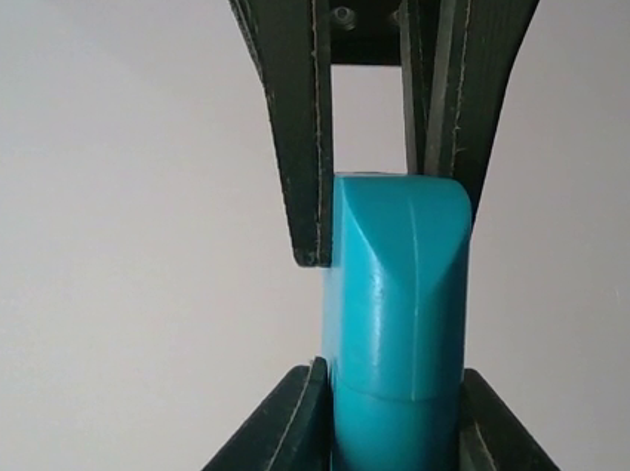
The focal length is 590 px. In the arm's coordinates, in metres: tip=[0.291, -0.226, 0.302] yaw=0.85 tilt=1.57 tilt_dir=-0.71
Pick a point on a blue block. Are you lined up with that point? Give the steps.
Blue block: pixel (396, 282)
Where the gripper would land if it went straight down: right of the image
Gap right in the image ≈ -0.031 m
Gap up in the image ≈ 0.013 m
Image right, in the arm's axes = (cos(yaw), sin(yaw)) = (cos(0.85), sin(0.85)) = (0.660, 0.751)
Image up, in the arm's axes = (-sin(yaw), cos(yaw)) = (-0.751, 0.660)
Move = gap right · image right + gap up · image up = -0.031 · (0.660, 0.751) + 0.013 · (-0.751, 0.660) = (-0.030, -0.015) m
New position = tip + move = (0.291, -0.226) + (-0.030, -0.015) = (0.261, -0.241) m
Length of the move = √((-0.030)² + (-0.015)²) = 0.034 m
Lined up (within 0.02 m)? 0.034 ≥ 0.02, so no
